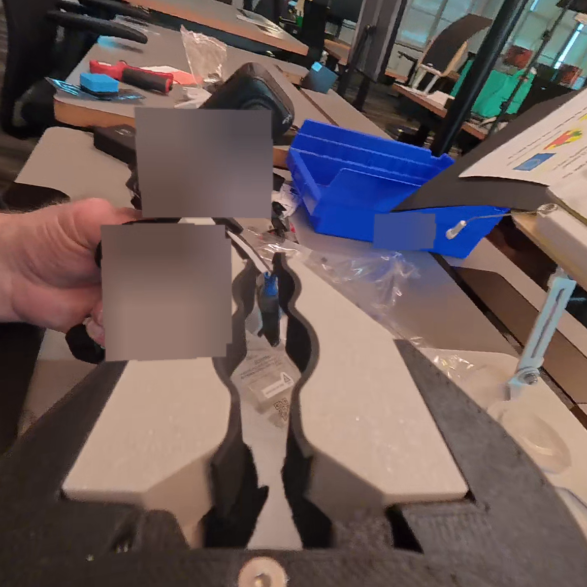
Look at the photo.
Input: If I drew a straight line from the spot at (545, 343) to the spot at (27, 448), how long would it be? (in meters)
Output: ~0.445 meters
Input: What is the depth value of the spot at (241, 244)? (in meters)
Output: ~0.234 meters
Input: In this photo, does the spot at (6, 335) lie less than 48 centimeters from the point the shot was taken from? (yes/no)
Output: yes
